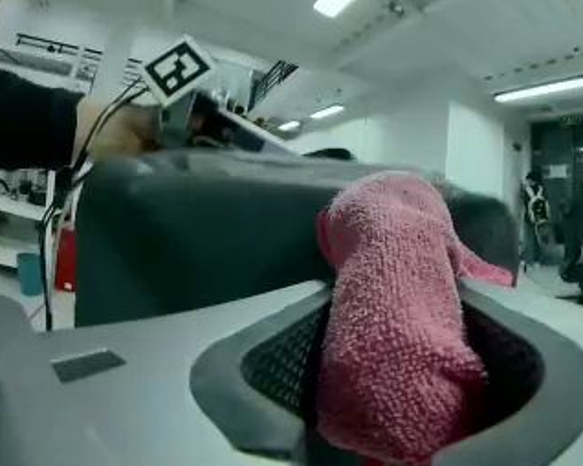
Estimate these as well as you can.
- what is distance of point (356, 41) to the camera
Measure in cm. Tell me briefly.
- Point (356, 41) is at a depth of 260.6 cm.
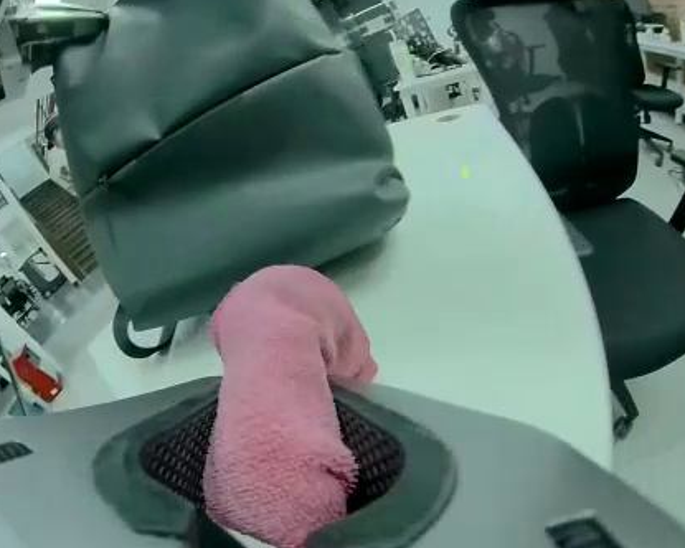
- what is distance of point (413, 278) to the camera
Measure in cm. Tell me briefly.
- Point (413, 278) is at a depth of 22.7 cm.
